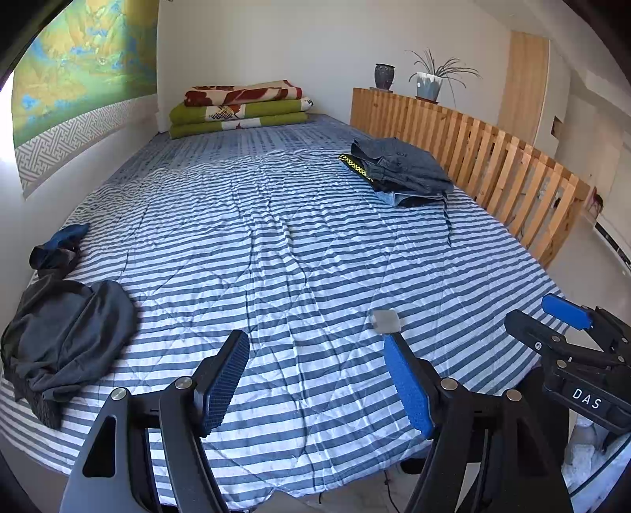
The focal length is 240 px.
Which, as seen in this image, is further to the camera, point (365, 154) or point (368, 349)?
point (365, 154)

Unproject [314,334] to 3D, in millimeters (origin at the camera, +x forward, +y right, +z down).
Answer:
(274, -1, 73)

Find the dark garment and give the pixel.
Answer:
(67, 336)

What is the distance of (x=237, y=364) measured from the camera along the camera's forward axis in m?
0.095

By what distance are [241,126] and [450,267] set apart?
1311 mm

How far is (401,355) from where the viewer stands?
0.315ft

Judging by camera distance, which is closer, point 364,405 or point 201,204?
point 364,405

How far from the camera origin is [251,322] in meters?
0.283

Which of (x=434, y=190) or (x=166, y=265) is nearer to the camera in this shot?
(x=166, y=265)

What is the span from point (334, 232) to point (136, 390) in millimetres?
383

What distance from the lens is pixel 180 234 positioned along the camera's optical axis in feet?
1.341

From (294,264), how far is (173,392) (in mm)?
296

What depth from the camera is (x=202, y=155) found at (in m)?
0.789

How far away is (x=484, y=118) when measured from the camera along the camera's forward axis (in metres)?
1.689

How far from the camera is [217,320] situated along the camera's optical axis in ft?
0.923

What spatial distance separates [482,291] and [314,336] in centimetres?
27.8

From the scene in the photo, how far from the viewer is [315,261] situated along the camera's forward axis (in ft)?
1.197

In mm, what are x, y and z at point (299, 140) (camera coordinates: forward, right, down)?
(938, -69, -551)
